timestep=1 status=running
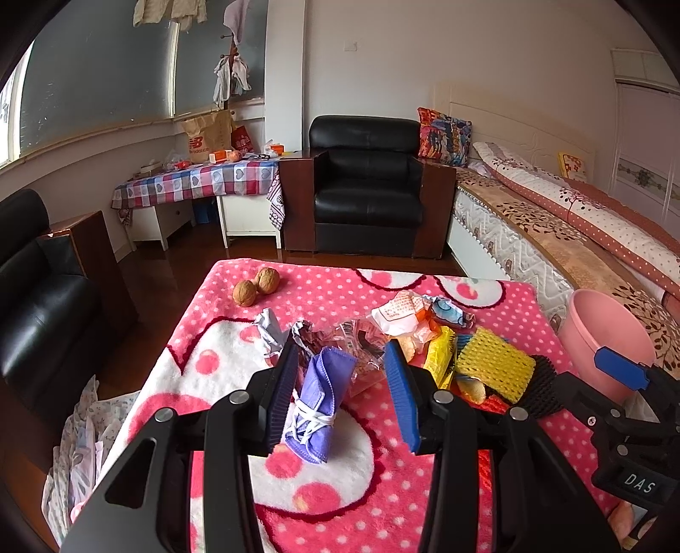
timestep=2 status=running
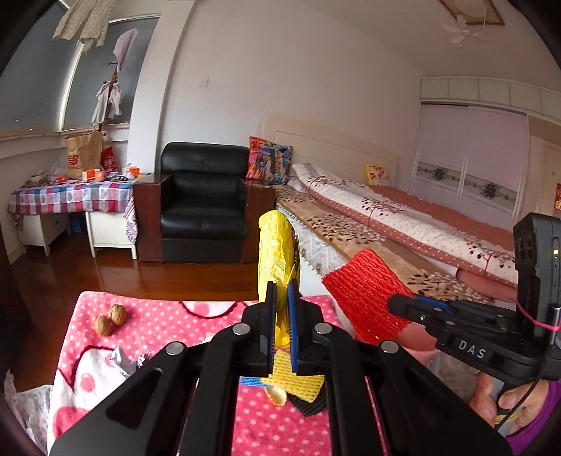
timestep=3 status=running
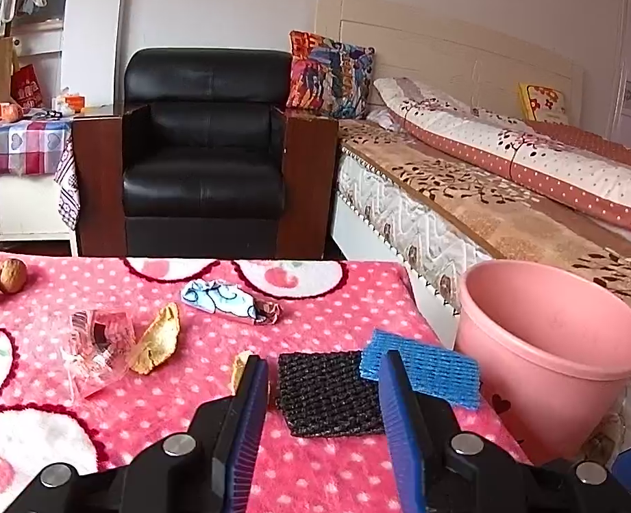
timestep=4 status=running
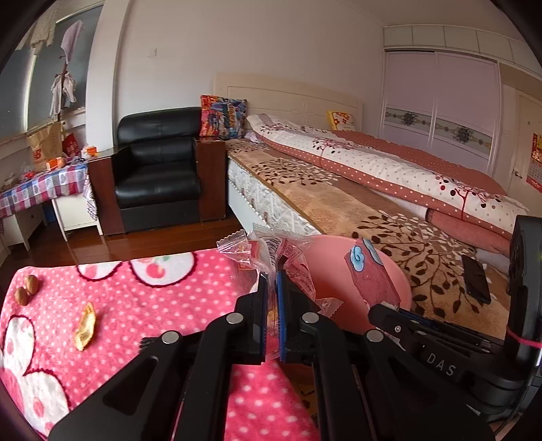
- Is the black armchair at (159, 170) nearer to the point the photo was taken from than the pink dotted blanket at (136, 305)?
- no
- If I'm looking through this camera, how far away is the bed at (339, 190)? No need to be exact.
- Approximately 65 cm.
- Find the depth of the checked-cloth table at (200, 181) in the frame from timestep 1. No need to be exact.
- I'd say 127 cm.
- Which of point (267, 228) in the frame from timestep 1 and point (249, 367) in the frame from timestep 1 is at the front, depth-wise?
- That would be point (249, 367) in the frame from timestep 1.
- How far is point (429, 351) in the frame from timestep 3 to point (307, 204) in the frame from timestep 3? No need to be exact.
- I'd say 120 cm.
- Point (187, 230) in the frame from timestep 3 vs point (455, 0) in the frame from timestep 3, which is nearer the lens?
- Point (187, 230) in the frame from timestep 3 is closest.
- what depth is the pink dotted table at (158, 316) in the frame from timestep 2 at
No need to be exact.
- About 32 cm from the camera.
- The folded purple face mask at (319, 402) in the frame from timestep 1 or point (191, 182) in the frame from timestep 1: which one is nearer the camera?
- The folded purple face mask at (319, 402) in the frame from timestep 1.
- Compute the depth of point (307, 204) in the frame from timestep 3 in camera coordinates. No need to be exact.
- That's 147 cm.
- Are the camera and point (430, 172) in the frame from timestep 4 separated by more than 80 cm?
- no
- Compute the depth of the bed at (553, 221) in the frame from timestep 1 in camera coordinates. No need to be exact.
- Roughly 70 cm from the viewpoint.
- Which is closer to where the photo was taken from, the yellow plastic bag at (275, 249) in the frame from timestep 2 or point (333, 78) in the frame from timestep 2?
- Closer: the yellow plastic bag at (275, 249) in the frame from timestep 2
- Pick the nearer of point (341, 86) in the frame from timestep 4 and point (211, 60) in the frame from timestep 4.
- Point (211, 60) in the frame from timestep 4, I think.
